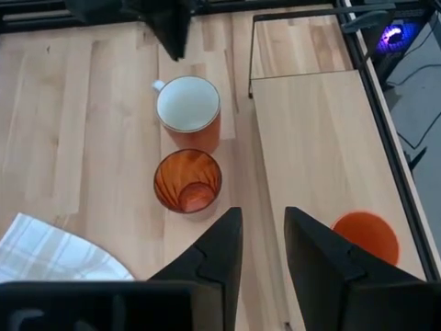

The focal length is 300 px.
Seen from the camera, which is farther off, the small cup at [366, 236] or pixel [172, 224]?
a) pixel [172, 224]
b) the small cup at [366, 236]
a
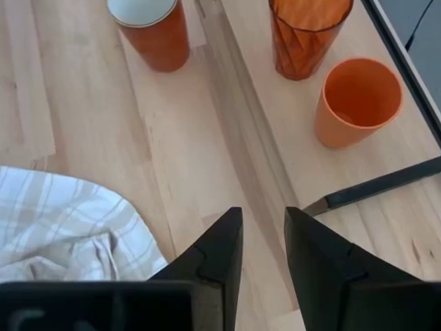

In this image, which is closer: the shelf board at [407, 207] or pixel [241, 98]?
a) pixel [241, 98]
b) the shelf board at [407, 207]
b
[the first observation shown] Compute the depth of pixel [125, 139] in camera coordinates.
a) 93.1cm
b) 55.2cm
b
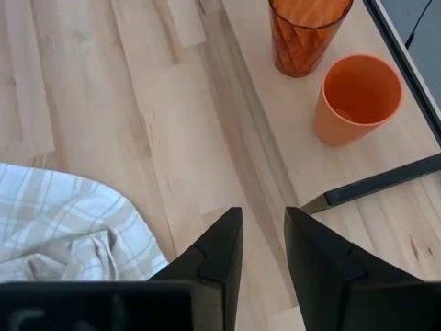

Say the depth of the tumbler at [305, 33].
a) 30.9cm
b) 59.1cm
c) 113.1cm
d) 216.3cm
a
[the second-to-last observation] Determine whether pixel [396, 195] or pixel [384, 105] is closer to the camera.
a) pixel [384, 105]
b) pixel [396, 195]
a
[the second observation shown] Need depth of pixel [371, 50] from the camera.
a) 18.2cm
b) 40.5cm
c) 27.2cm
b
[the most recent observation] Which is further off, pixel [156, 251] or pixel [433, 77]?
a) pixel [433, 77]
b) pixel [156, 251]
a
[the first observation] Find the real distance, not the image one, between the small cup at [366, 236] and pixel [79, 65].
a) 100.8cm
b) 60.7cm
b
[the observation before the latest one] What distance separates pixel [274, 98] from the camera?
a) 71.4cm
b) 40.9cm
b
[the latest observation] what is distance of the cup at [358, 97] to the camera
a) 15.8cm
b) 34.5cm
b
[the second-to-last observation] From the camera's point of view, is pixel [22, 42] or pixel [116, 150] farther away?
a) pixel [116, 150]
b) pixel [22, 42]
b
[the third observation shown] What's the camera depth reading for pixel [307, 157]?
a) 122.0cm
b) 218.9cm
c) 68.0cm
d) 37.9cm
d
